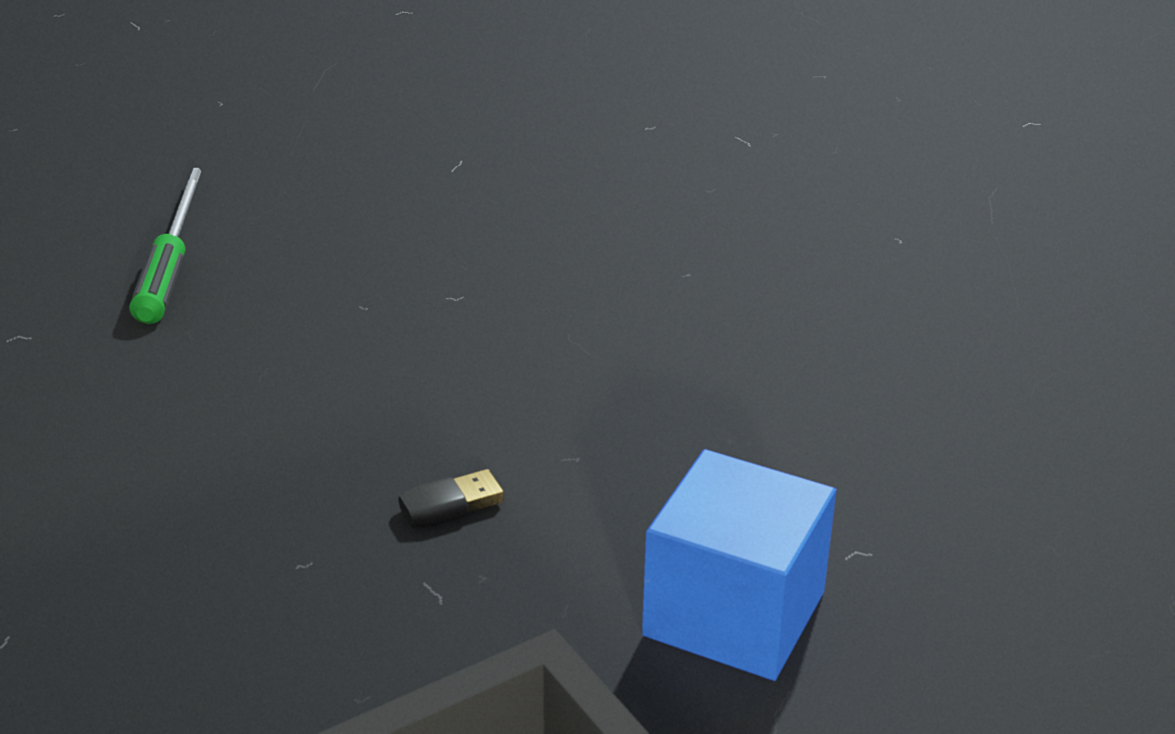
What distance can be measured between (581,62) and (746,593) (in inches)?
15.16

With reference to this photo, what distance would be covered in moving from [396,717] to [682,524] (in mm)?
127

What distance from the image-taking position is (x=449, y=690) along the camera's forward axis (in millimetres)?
363

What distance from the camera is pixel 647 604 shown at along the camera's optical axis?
475 mm

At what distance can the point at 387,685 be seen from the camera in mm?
467

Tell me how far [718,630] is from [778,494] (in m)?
0.040

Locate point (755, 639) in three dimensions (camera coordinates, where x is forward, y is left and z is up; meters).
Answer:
(0.464, -0.045, -0.073)

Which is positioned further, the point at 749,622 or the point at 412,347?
the point at 412,347

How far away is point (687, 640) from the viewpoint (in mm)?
476

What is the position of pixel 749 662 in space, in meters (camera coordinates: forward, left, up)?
(0.470, -0.044, -0.080)

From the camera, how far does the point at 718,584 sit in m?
0.459

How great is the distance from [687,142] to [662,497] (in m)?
0.233

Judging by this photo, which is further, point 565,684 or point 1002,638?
point 1002,638

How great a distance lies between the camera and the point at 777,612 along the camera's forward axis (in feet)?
1.493

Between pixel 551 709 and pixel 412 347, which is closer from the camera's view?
pixel 551 709

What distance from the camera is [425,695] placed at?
0.362 meters

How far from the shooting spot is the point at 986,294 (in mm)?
629
